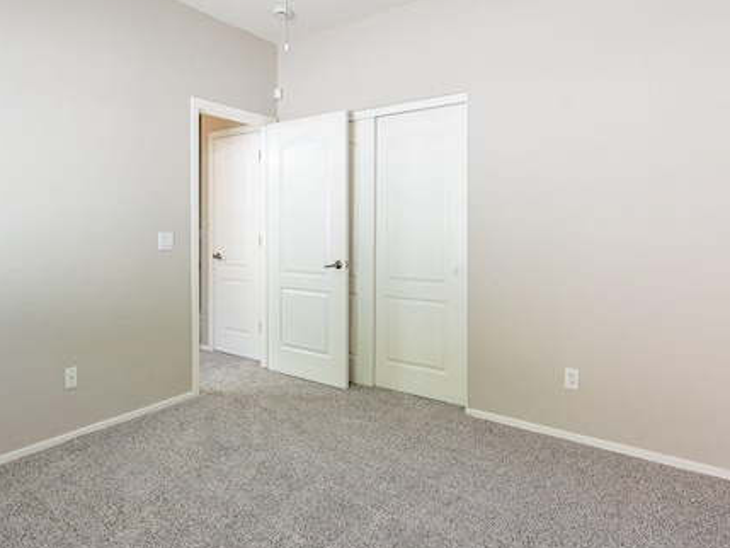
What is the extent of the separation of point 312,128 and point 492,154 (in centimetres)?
136

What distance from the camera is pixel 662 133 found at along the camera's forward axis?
266cm

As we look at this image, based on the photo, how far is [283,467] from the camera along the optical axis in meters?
2.48

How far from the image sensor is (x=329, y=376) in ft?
12.3

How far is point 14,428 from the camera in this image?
93.0 inches

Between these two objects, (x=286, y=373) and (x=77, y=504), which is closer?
(x=77, y=504)

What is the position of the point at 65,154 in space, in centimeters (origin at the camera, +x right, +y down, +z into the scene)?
(-170, -68, 248)

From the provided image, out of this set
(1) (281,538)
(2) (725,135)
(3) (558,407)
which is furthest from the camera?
(3) (558,407)

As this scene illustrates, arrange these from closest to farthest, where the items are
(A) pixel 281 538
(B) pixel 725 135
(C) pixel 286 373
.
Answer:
1. (A) pixel 281 538
2. (B) pixel 725 135
3. (C) pixel 286 373

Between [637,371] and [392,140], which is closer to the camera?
[637,371]

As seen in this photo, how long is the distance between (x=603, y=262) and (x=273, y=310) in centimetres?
237

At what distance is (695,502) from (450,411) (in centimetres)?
131

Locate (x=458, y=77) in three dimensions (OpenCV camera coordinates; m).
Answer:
(0.59, -1.29, 3.20)

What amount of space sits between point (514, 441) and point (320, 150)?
2326 mm

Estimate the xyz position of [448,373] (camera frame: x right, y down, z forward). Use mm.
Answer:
(542, 675, 3520)

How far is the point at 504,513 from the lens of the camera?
2.23m

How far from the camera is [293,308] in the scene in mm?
3883

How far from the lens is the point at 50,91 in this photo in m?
2.38

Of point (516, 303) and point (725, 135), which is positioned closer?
point (725, 135)

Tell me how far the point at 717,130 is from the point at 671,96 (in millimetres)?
262

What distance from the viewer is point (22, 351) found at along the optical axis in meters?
2.36

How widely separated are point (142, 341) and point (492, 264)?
2.29m

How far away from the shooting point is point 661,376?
9.15 ft
